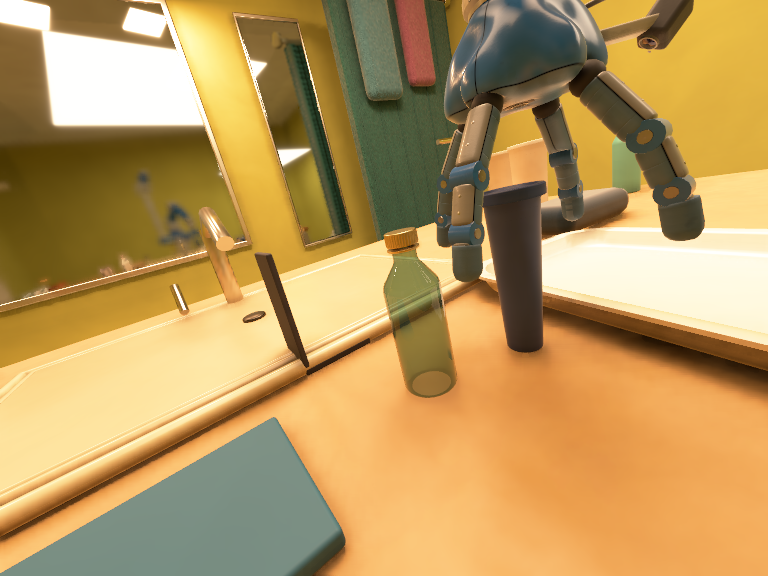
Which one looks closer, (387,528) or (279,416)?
(387,528)

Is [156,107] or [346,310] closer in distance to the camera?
[346,310]

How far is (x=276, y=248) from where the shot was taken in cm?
208.9

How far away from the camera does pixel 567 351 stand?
0.833 ft

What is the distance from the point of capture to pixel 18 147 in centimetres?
136.8

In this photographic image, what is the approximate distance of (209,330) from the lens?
475 millimetres

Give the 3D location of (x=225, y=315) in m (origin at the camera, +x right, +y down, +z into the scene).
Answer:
(-0.282, 0.049, 0.538)

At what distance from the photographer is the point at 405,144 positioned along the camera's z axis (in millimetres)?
2107

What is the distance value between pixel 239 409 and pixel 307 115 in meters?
2.248

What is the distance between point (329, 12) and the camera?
1725 mm

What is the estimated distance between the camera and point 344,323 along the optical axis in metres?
0.376

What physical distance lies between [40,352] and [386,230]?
196.5 centimetres

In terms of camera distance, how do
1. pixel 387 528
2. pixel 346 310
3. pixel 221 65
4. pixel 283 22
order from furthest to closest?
pixel 283 22 > pixel 221 65 > pixel 346 310 > pixel 387 528

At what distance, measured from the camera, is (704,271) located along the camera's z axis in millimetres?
319

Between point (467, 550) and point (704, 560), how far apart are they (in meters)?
0.088

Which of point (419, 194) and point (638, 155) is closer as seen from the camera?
point (638, 155)

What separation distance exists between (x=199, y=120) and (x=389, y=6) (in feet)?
4.530

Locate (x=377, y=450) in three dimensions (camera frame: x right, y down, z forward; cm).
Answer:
(-0.4, 10.8, 20.1)

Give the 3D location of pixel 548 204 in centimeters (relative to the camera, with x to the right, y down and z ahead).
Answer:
(34.2, -17.4, 62.9)

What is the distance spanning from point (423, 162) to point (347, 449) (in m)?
2.284

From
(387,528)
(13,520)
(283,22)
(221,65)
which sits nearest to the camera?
(387,528)

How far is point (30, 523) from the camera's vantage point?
0.209 metres

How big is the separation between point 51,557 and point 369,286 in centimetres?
40.4
